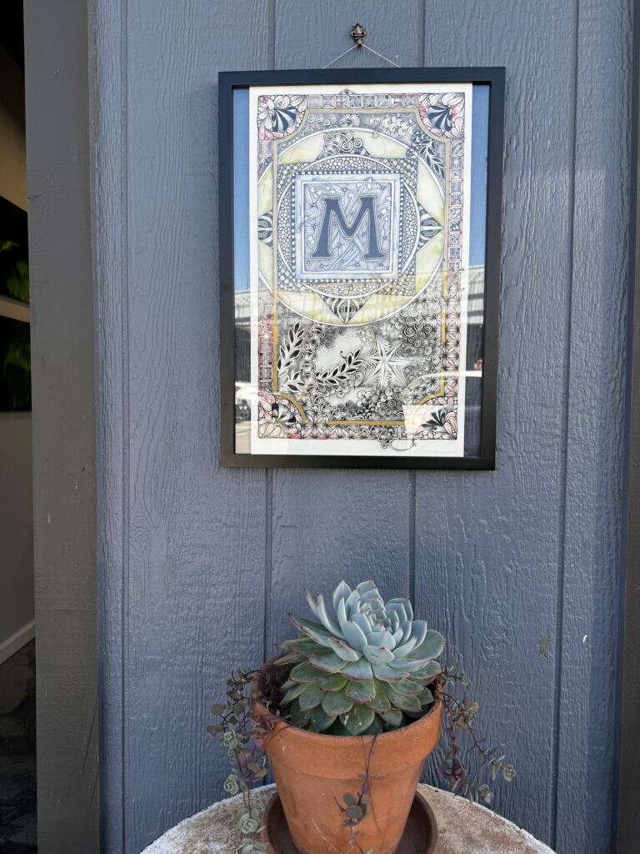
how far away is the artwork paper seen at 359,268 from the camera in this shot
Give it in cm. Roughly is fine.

99 centimetres.

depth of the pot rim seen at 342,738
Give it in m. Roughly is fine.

0.76 metres.

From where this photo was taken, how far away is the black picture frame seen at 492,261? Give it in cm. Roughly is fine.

98 centimetres.

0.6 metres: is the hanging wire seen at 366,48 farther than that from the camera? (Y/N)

Y.

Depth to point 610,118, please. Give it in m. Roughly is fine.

0.98 metres.

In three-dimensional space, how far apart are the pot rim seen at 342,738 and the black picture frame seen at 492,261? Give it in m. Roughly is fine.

0.65 metres.

